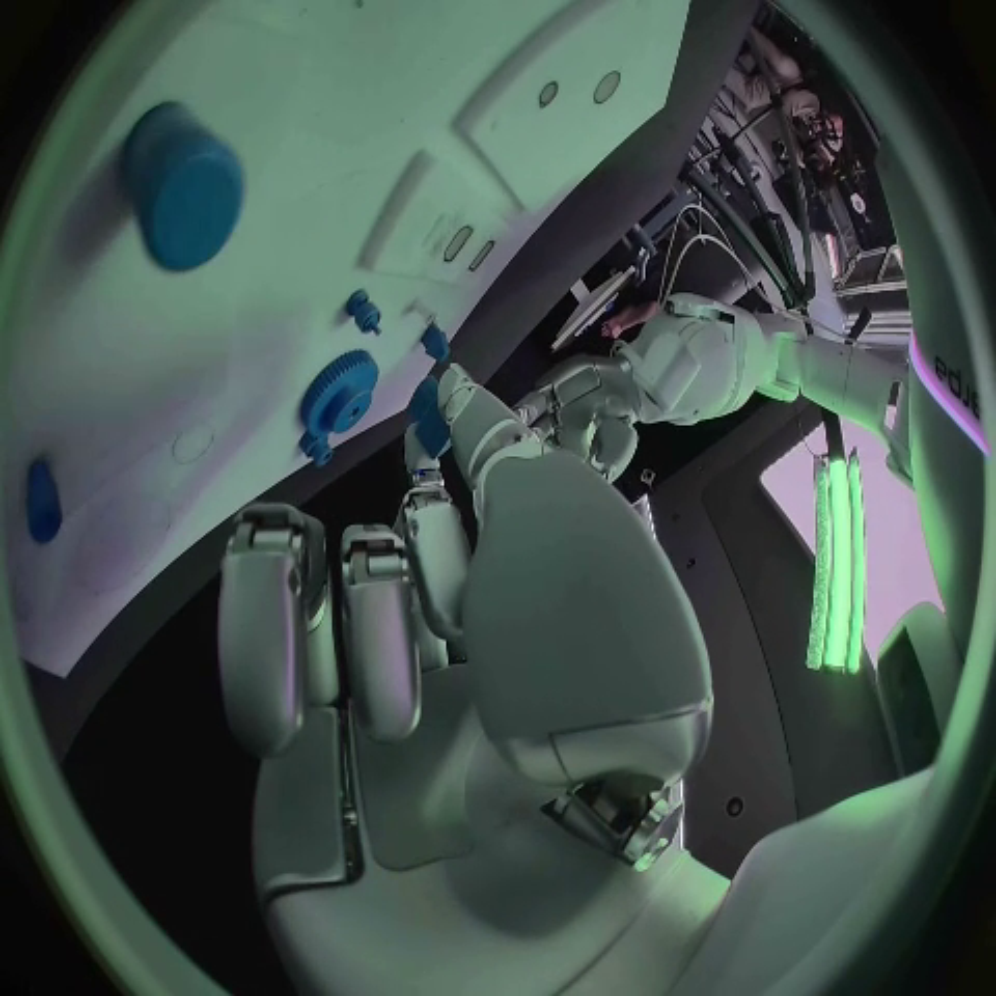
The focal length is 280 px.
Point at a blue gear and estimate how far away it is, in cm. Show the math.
Pixel: (341, 395)
Opposite edges: (307, 430), (375, 362)
Apparent span = √((375 − 307)² + (430 − 362)²) = 96 px
Actual span ≈ 5.8 cm
Depth = focal length × actual span / apparent span = 280 × 5.8 / 96 = 16.9 cm
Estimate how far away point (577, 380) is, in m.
0.22
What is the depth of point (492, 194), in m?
0.13
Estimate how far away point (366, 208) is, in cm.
8.5
